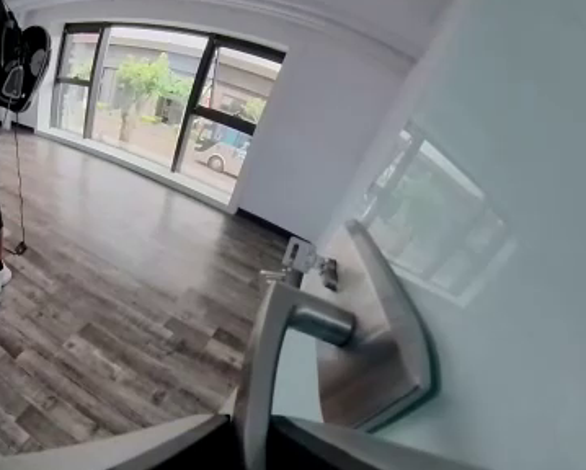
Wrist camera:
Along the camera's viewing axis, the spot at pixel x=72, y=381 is 0.66 metres out.
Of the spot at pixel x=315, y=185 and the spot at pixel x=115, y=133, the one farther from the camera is the spot at pixel x=115, y=133.
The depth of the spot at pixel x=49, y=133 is 2.55 metres.
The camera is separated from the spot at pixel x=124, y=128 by 2.82 metres.
